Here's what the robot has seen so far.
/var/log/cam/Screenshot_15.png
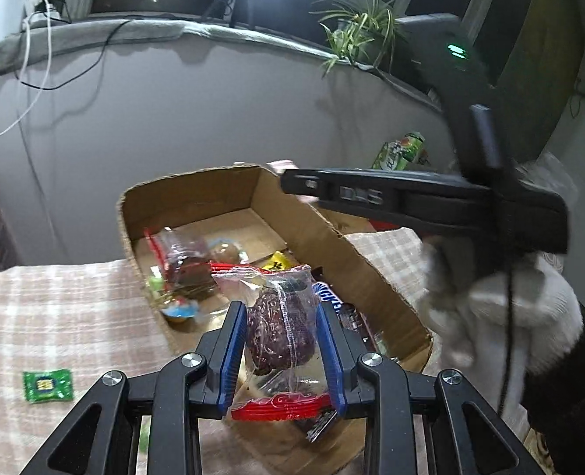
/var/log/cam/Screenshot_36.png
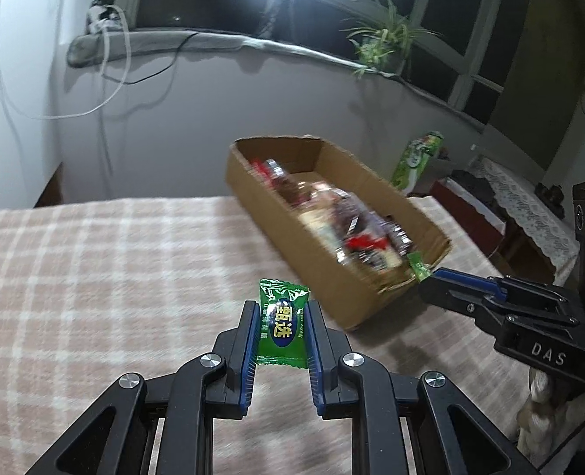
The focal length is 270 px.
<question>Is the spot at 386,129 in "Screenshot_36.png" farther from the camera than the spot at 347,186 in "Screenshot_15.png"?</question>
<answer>Yes</answer>
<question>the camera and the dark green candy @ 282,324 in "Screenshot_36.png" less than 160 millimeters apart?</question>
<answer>Yes</answer>
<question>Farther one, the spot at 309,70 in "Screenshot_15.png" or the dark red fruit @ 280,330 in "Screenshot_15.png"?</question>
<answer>The spot at 309,70 in "Screenshot_15.png"</answer>
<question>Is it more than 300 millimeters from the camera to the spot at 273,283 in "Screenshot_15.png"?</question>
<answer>No</answer>
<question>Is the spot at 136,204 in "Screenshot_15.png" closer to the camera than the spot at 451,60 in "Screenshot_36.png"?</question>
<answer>Yes</answer>
